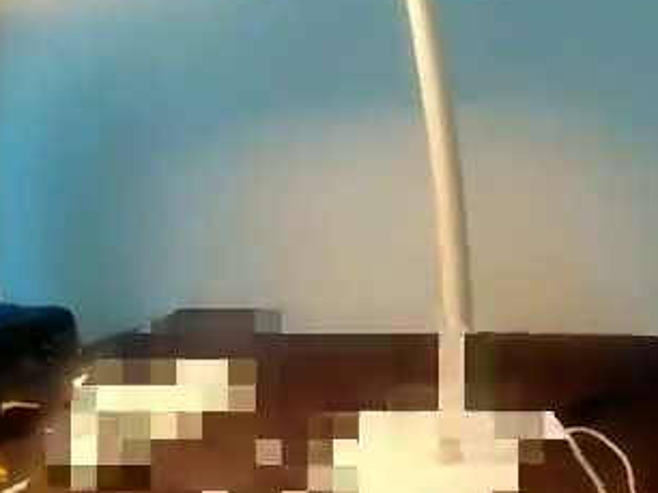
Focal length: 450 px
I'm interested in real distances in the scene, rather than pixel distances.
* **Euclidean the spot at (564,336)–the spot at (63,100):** 58.8 inches
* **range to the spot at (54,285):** 56.6 inches
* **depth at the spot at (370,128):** 25.8 inches
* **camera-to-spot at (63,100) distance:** 49.0 inches
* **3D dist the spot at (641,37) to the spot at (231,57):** 26.9 inches
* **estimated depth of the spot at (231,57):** 31.5 inches
